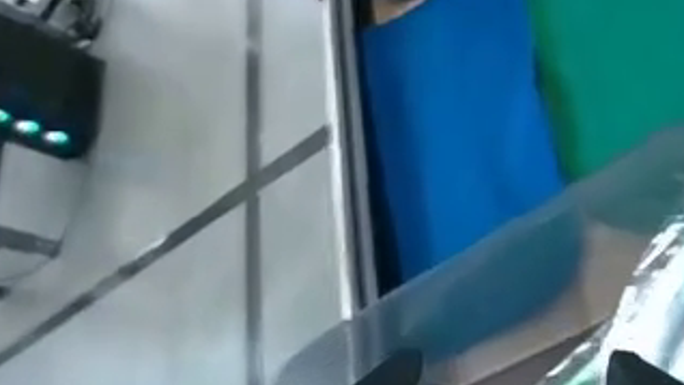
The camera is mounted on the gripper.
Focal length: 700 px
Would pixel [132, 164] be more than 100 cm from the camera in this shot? Yes.
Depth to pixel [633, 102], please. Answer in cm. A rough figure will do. Somewhere near 28 cm.
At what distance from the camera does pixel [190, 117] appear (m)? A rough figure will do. Its depth is about 2.76 m.
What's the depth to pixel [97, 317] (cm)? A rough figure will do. Looks like 284 cm.
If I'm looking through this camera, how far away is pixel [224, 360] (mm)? Close to 2078 mm.
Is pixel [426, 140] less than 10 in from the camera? No.
